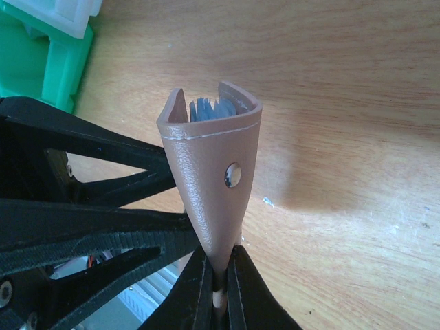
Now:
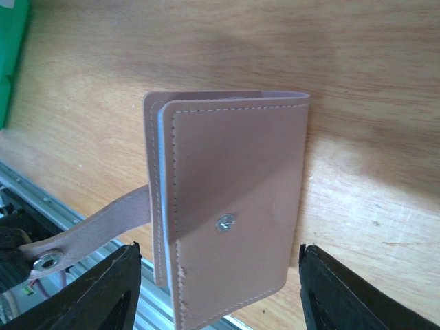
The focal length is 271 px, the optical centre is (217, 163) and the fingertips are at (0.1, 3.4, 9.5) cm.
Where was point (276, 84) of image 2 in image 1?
[321, 95]
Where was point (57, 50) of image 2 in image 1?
[116, 71]
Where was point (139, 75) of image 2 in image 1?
[190, 91]
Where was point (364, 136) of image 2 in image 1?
[410, 141]
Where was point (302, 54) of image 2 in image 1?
[346, 67]
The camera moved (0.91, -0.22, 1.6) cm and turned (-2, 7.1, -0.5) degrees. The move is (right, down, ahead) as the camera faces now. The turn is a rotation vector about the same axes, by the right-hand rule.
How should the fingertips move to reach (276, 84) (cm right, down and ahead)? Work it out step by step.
Match in image 1: (321, 95)
Lens distortion: small
Without the rotation = (321, 95) rotated by (2, -7.1, 0.5) degrees = (285, 88)
Shift in x = 285 − 276 = 9 px, too small to triangulate
Depth by eye ≈ 13.7 cm
Right of the camera = (x − centre x) × depth ÷ focal length = (276 − 217) × 13.7 ÷ 271 = 3.0 cm
Down from the camera = (y − centre y) × depth ÷ focal length = (84 − 163) × 13.7 ÷ 271 = -4.0 cm
Offset = (right, down, depth) − fingertips = (3.0, -4.0, 13.7) − (0.1, 3.4, 9.5) = (2.9, -7.4, 4.2) cm
Between the fingers? no
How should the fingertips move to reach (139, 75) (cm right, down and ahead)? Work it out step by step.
Match in image 1: (190, 91)
Lens distortion: small
Without the rotation = (190, 91) rotated by (2, -7.1, 0.5) degrees = (156, 79)
Shift in x = 156 − 139 = 17 px
Pixels from centre = 156 − 217 = -61 px
Depth = (focal length × move right − pixels from centre × move ahead) ÷ shift = (271 × 0.91 − (-61) × 1.6) ÷ 17 = (246.61 − (-97.6)) ÷ 17 = 344.21 ÷ 17 = 20.2 cm
Right of the camera = (x − centre x) × depth ÷ focal length = (139 − 217) × 20.2 ÷ 271 = -5.8 cm
Down from the camera = (y − centre y) × depth ÷ focal length = (75 − 163) × 20.2 ÷ 271 = -6.6 cm
Offset = (right, down, depth) − fingertips = (-5.8, -6.6, 20.2) − (0.1, 3.4, 9.5) = (-5.9, -10.0, 10.7) cm
Between the fingers? no
